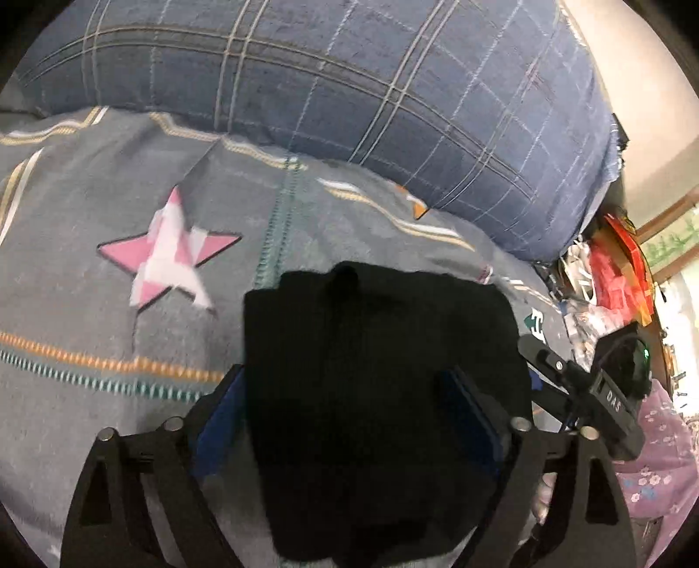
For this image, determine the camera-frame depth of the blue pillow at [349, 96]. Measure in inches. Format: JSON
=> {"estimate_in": 8.1}
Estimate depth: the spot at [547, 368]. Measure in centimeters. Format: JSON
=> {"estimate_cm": 15.4}
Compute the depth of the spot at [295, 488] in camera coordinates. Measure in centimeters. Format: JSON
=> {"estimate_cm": 8.7}
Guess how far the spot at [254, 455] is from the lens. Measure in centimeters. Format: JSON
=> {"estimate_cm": 9.0}
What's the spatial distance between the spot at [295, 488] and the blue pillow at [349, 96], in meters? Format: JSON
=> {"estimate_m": 0.292}
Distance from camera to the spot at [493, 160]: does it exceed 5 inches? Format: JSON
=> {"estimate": true}
